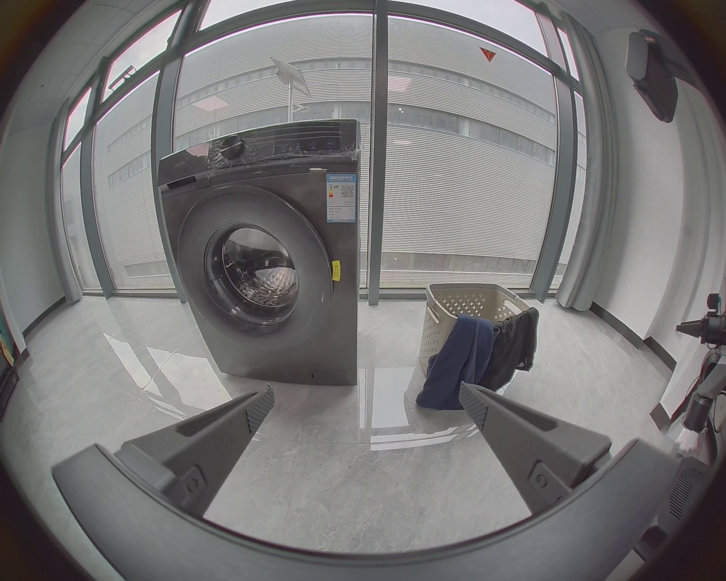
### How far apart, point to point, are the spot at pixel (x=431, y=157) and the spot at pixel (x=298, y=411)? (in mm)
About 1434 millimeters, straight-line.

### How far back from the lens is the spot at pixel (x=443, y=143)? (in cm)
I'd estimate 96.9 centimeters.

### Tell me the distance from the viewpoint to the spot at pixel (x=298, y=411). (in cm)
Its depth is about 59.4 centimeters.

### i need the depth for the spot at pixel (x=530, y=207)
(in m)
Close to 1.132 meters.

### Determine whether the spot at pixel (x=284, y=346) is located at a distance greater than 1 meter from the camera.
No.

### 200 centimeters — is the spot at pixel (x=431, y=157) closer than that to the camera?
Yes.

